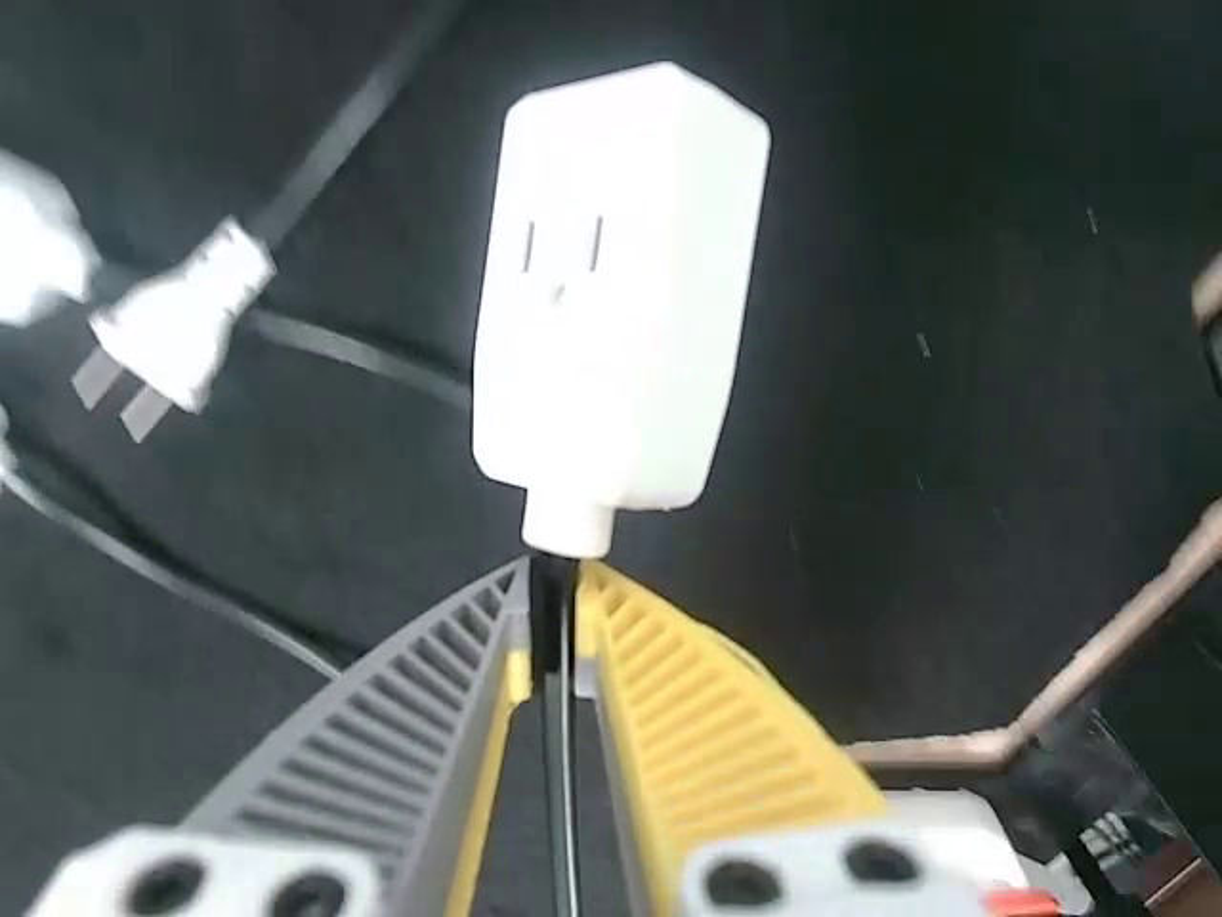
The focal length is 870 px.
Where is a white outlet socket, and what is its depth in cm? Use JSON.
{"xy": [615, 287], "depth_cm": 11.1}
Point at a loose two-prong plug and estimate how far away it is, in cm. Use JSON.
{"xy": [163, 344], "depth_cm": 20.6}
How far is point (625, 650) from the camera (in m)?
0.108
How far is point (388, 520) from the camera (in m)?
0.227
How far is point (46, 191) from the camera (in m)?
0.194
